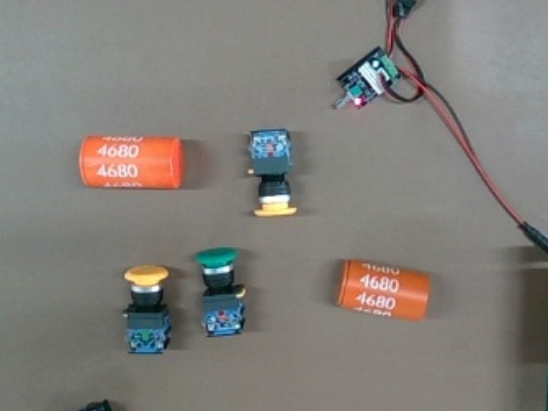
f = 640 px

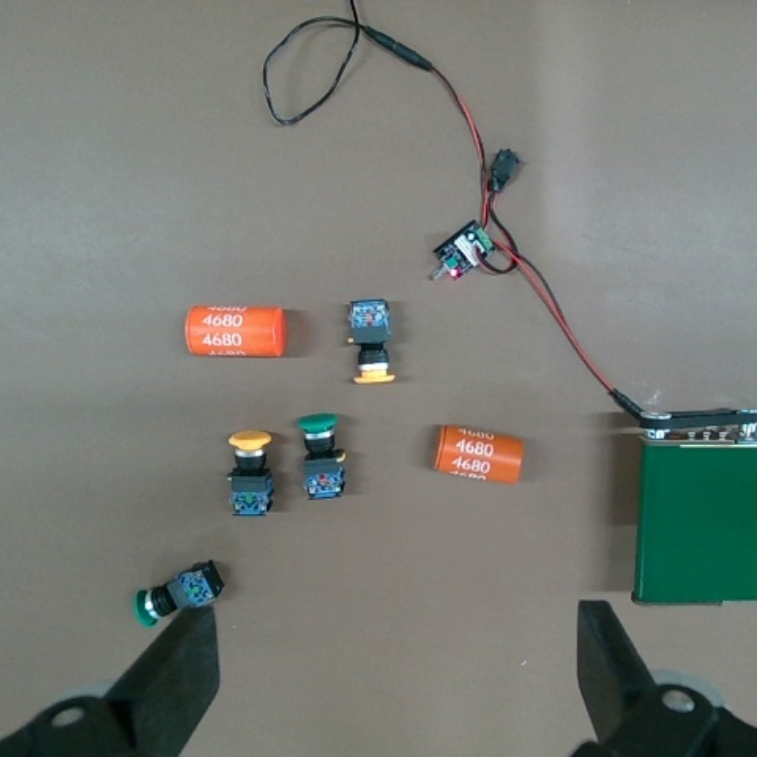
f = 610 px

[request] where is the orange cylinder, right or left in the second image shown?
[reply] left
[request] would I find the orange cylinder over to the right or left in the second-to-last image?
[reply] left
